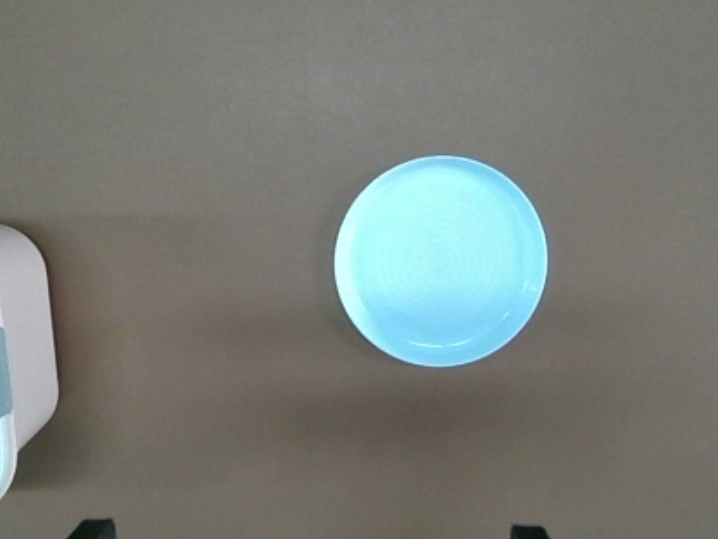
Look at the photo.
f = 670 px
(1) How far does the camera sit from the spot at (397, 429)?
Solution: 62.1 centimetres
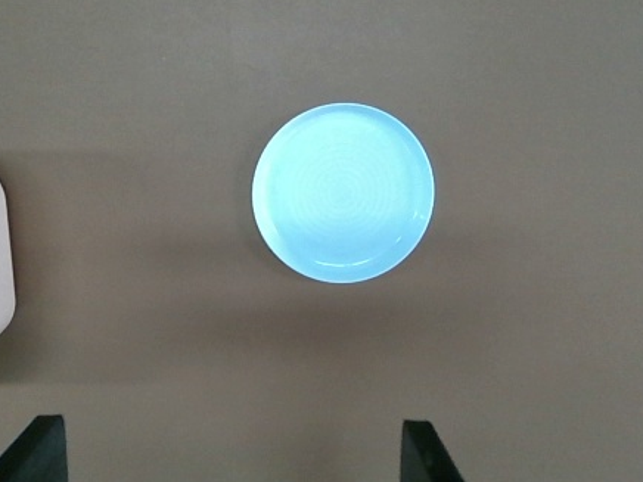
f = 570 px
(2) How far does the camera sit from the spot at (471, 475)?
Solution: 67.9 centimetres
